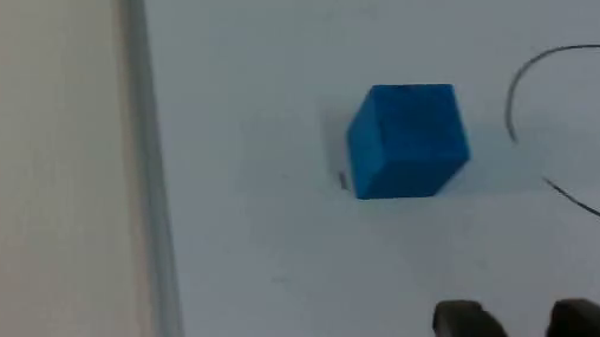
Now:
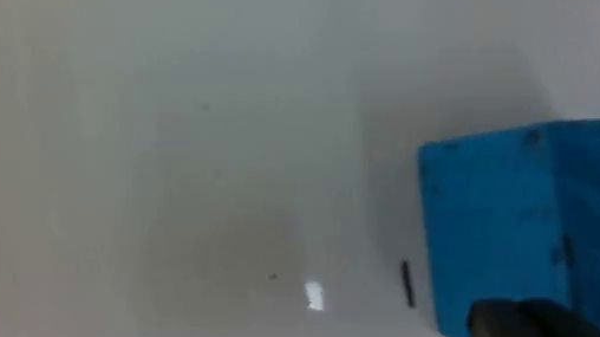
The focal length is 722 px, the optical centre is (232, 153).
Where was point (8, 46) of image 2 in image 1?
[176, 93]
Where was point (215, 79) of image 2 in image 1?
[256, 104]
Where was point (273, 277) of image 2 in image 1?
[285, 173]
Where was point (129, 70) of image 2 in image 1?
[221, 100]
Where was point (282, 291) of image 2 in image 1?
[289, 178]
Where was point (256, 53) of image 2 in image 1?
[272, 95]
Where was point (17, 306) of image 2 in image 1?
[183, 177]
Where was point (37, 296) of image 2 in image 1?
[190, 174]
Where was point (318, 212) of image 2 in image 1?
[302, 150]
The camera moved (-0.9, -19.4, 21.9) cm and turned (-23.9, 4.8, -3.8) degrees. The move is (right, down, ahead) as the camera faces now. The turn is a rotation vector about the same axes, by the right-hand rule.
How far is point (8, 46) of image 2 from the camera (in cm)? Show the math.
Same point in image 1: (176, 93)
Lens distortion: small
Corrected for the turn = (176, 93) rotated by (23.9, -4.8, 3.8) degrees = (118, -251)
Disparity in y = -251 − 46 = -297 px
Pixels from centre = -251 − 153 = -404 px
Depth = (focal length × move down − pixels from centre × move ahead) / disparity = (722 × (-19.4) − (-404) × 21.9) / (-297) = (-14006.8 − (-8847.6)) / (-297) = -5159.2 / (-297) = 17.4 cm
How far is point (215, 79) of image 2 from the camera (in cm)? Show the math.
Same point in image 1: (256, 104)
Lens distortion: small
Corrected for the turn = (256, 104) rotated by (23.9, -4.8, 3.8) degrees = (208, -228)
Disparity in y = -228 − 79 = -307 px
Pixels from centre = -228 − 153 = -381 px
Depth = (focal length × move down − pixels from centre × move ahead) / disparity = (722 × (-19.4) − (-381) × 21.9) / (-307) = (-14006.8 − (-8343.9)) / (-307) = -5662.9 / (-307) = 18.4 cm
